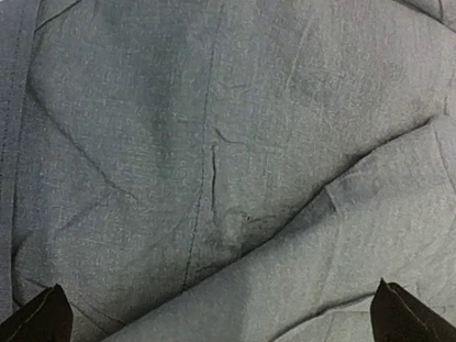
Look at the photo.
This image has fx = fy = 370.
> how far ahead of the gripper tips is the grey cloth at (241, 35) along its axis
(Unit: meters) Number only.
0.114
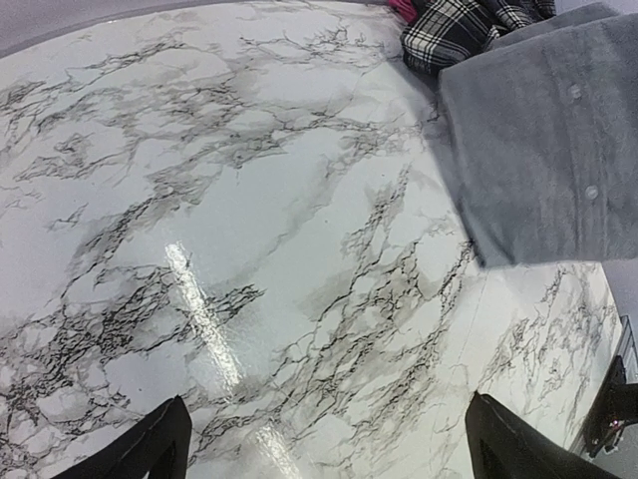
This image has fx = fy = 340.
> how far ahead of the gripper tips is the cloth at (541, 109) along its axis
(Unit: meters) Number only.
0.211
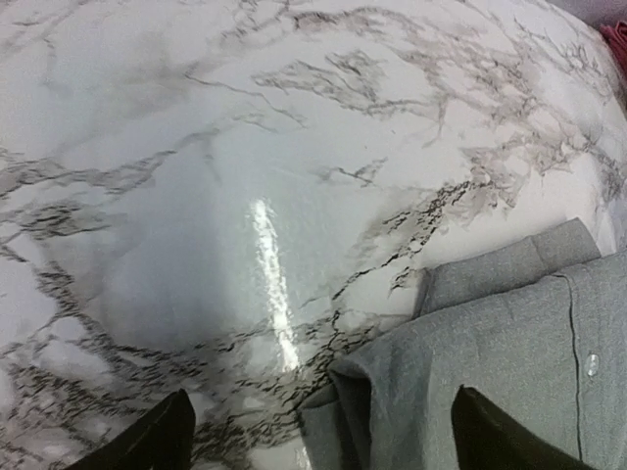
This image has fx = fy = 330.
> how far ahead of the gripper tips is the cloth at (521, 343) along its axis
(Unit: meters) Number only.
0.029
